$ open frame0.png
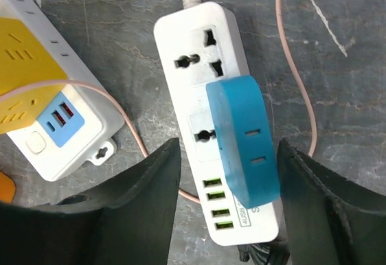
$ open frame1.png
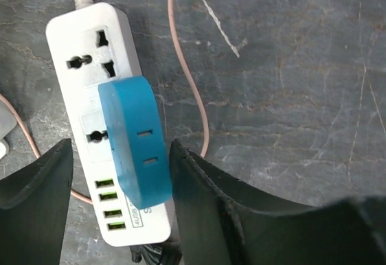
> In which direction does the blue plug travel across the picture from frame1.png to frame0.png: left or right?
right
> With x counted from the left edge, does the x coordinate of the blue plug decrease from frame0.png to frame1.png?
yes
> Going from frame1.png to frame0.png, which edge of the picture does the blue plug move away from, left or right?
left
